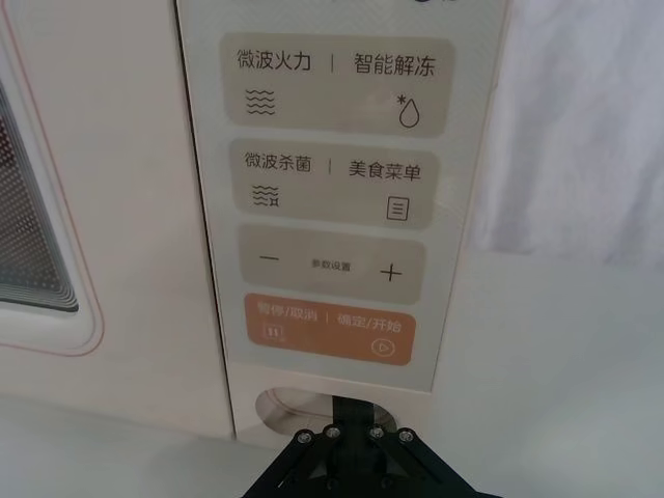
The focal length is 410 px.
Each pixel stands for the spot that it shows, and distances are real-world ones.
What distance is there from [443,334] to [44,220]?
149 mm

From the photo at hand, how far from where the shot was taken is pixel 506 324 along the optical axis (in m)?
0.284

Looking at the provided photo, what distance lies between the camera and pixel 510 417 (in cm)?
21.8

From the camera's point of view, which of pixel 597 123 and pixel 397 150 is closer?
pixel 397 150

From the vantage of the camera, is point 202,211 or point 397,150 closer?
point 397,150

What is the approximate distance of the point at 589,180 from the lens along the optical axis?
1.284 feet

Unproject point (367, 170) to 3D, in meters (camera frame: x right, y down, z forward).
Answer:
(0.010, -0.022, 0.111)

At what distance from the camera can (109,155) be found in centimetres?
12.5

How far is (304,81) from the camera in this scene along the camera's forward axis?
0.338 feet

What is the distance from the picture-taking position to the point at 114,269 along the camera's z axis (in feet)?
0.488

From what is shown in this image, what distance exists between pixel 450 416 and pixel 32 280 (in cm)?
20.9

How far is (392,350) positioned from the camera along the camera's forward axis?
0.461ft

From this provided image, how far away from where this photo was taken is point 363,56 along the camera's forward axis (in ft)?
0.319

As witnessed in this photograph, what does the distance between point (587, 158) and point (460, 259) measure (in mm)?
345

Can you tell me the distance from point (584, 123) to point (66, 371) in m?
0.434

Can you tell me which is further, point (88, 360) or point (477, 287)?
point (477, 287)

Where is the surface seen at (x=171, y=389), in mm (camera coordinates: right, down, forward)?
(-69, 60, 177)

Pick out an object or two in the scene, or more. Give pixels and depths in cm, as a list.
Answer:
- orange key [327, 327]: 14.1 cm
- cream button [292, 408]: 16.7 cm
